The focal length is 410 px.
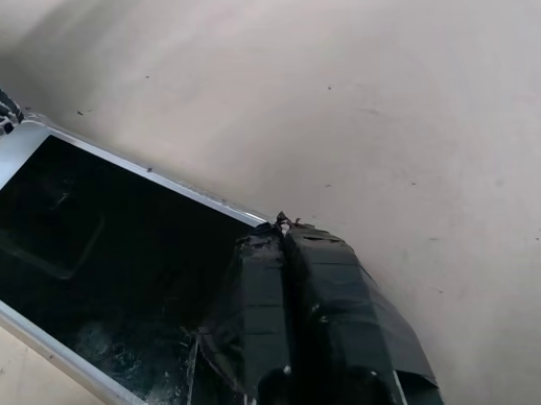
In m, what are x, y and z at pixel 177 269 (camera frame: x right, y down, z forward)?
(-0.023, 0.016, 0.098)

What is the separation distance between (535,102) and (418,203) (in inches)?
1.89

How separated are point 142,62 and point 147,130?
0.104ft

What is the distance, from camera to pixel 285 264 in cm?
8.0

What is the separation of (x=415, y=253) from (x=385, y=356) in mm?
49

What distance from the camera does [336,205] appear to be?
0.109 meters

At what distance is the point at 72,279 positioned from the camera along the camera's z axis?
0.327 feet

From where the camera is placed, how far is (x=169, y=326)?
9.1cm

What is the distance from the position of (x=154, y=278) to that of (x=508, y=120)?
10.5 cm

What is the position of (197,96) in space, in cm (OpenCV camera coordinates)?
(-2.3, -3.3, 12.9)

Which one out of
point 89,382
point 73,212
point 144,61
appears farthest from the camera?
point 144,61

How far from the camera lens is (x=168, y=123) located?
0.125 meters

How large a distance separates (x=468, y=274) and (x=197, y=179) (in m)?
0.071

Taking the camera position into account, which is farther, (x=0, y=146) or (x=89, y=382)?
(x=0, y=146)

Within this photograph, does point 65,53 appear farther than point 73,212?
Yes

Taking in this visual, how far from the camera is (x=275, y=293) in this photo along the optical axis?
0.214ft

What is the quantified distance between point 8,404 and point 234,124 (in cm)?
9.2

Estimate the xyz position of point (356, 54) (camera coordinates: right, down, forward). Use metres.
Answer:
(0.027, -0.047, 0.135)

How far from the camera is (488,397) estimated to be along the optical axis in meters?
0.083

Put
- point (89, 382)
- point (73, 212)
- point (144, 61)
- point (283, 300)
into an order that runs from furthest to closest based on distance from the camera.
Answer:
point (144, 61)
point (73, 212)
point (89, 382)
point (283, 300)

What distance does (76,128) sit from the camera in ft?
0.413

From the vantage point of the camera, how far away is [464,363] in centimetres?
8.7

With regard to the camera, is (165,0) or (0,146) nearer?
(0,146)
